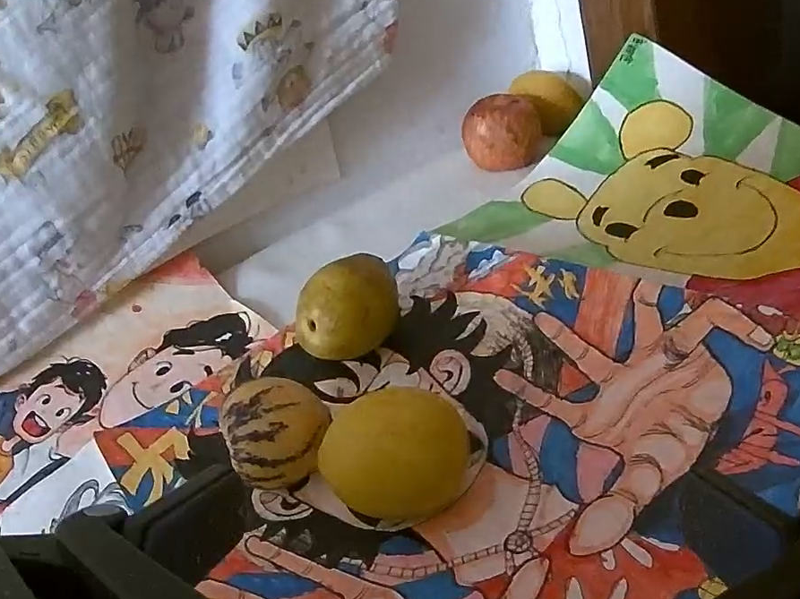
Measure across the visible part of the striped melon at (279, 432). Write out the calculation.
Real span ≈ 5.0 cm
Edges: (262, 378), (295, 483)
Apparent span = sqrt((295 - 262)^2 + (483 - 378)^2) = 110 px
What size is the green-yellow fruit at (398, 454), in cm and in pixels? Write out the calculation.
Real span ≈ 6.1 cm
Edges: (319, 454), (468, 454)
Apparent span = 468 - 319 = 149 px
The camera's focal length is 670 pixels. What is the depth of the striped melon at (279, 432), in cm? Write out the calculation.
Distance = focal length * real span / apparent span = 670 * 5.0 / 110 = 30.5 cm
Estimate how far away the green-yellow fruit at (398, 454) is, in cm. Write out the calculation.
Distance = focal length * real span / apparent span = 670 * 6.1 / 149 = 27.4 cm
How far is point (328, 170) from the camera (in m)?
0.53
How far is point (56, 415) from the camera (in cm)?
39.1
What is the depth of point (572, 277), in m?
0.36
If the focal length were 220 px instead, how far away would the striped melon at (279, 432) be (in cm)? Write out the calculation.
Distance = focal length * real span / apparent span = 220 * 5.0 / 110 = 10.0 cm
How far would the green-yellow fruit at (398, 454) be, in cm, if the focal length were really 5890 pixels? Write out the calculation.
Distance = focal length * real span / apparent span = 5890 * 6.1 / 149 = 241.1 cm
